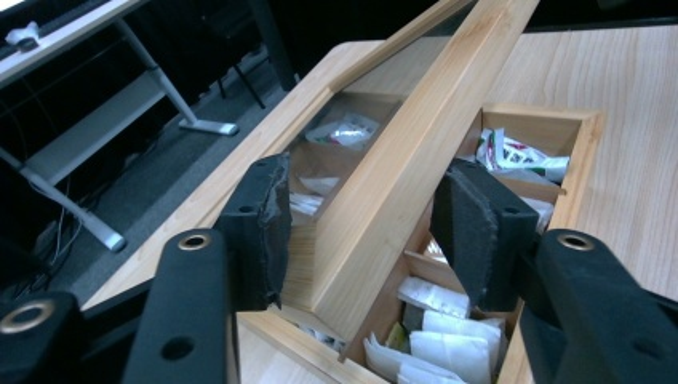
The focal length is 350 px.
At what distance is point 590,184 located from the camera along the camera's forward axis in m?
0.282

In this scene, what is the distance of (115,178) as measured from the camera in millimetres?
1946

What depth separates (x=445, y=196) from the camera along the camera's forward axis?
9.6 cm

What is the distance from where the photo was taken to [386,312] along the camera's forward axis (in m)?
0.200

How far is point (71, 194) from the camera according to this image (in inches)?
70.89

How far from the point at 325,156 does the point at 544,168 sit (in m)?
0.170

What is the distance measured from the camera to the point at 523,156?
9.27 inches

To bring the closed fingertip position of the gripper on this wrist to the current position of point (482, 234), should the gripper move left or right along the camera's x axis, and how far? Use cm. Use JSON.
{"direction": "right", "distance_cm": 2.2}

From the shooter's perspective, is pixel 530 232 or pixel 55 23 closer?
pixel 530 232

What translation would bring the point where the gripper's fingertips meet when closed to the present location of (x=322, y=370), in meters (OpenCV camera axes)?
(-0.018, 0.088, 0.063)

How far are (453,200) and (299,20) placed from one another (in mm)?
1509

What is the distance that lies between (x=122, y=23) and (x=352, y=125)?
1803mm

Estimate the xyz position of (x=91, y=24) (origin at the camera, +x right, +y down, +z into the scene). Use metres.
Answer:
(-0.890, -0.604, 1.239)

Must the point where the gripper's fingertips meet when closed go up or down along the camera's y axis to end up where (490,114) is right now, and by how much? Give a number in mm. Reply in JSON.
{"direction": "up", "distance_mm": 63}

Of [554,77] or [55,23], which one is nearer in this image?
[554,77]

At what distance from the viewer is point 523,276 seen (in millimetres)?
73

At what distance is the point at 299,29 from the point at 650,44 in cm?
127.5

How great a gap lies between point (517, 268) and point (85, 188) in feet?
7.461

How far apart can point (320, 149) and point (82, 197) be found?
2.061 meters

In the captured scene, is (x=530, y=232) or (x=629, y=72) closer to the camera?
(x=530, y=232)

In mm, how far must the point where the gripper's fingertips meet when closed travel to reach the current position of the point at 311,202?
188

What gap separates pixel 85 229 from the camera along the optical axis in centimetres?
169.3

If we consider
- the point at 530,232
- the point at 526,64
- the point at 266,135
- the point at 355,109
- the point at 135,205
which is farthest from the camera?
the point at 135,205

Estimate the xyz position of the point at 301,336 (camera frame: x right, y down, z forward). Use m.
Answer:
(-0.021, 0.079, 0.190)

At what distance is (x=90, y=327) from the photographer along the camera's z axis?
0.202 ft

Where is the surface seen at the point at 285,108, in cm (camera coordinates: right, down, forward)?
(-8.1, -12.8, 52.8)

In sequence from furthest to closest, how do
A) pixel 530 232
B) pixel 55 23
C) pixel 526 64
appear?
1. pixel 55 23
2. pixel 526 64
3. pixel 530 232
